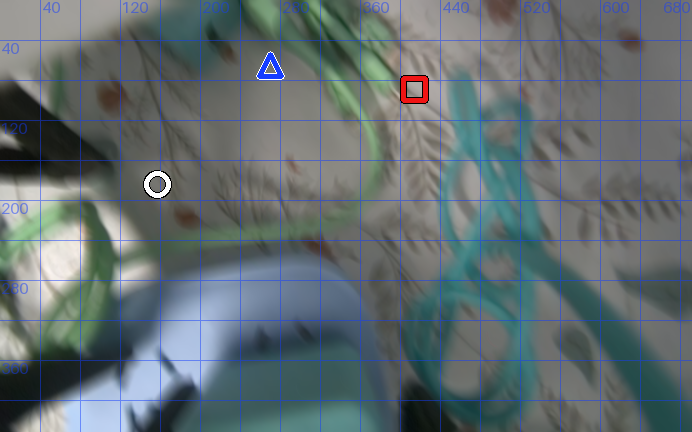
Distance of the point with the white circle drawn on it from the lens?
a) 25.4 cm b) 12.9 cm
b) 12.9 cm
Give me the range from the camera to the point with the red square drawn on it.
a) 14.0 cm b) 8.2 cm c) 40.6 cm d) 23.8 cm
a) 14.0 cm
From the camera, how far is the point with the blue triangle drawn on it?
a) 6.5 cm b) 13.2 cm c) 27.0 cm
b) 13.2 cm
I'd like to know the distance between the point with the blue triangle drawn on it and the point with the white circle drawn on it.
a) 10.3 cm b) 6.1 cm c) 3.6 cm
b) 6.1 cm
